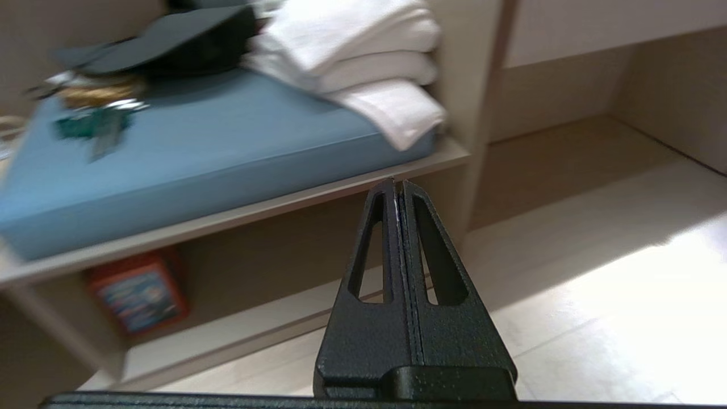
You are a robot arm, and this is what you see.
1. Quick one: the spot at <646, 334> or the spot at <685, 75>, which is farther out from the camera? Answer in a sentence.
As for the spot at <685, 75> and the spot at <646, 334>, the farther away is the spot at <685, 75>.
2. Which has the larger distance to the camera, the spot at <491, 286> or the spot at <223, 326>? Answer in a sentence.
In this photo, of the spot at <491, 286> and the spot at <223, 326>, the more distant one is the spot at <491, 286>.
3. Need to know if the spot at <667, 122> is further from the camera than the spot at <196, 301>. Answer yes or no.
Yes.
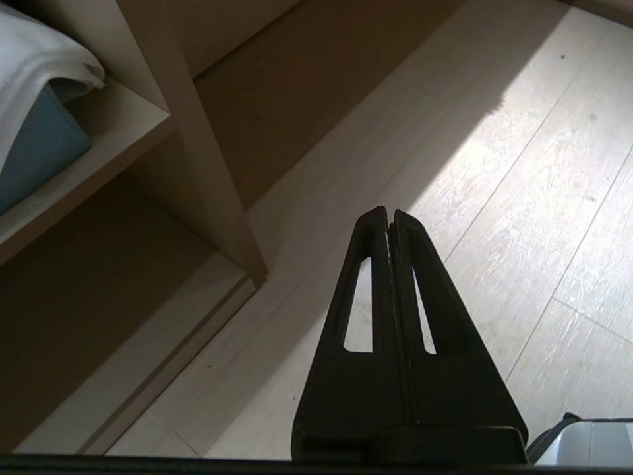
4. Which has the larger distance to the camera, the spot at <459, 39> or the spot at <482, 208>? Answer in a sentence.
In this photo, of the spot at <459, 39> and the spot at <482, 208>, the more distant one is the spot at <459, 39>.
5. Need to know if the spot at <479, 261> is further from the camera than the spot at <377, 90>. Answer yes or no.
No.
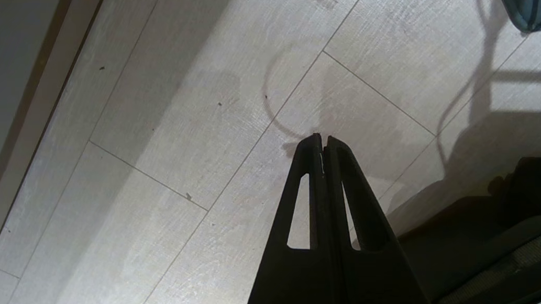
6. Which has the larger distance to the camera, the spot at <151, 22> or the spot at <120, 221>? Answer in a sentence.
In this photo, of the spot at <151, 22> and the spot at <120, 221>, the more distant one is the spot at <120, 221>.
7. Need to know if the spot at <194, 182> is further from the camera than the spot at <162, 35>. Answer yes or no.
Yes.
